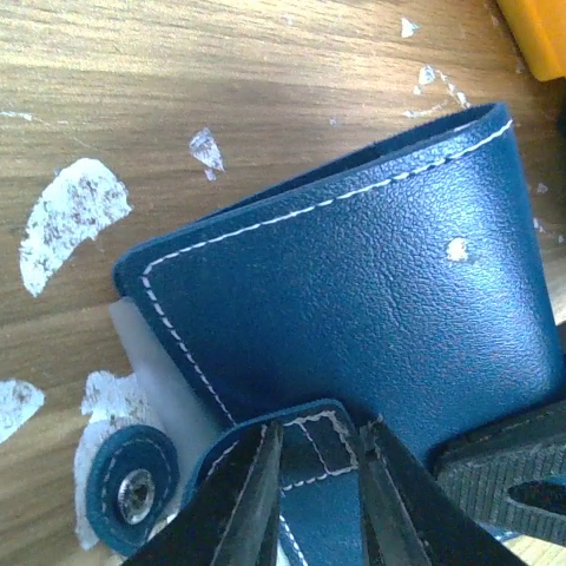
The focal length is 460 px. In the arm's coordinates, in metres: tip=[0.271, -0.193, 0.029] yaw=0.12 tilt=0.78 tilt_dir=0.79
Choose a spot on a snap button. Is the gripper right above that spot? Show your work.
Snap button: at (132, 493)
Where the gripper would land: (319, 453)
Offset right in the picture ≈ -0.031 m
Offset up in the picture ≈ -0.007 m
Picture right, in the arm's axes = (cos(yaw), sin(yaw)) = (cos(0.12), sin(0.12)) = (0.993, 0.120)
Picture up, in the arm's axes = (-sin(yaw), cos(yaw)) = (-0.120, 0.993)
Move = offset right × picture right + offset up × picture up = -0.031 × (0.993, 0.120) + (-0.007) × (-0.120, 0.993) = (-0.030, -0.011) m
Goal = tip + move = (0.271, -0.193) + (-0.030, -0.011) = (0.241, -0.204) m
Distance to move = √((-0.030)² + (-0.011)²) = 0.032 m
Lined up (within 0.02 m)? 0.032 ≥ 0.02, so no
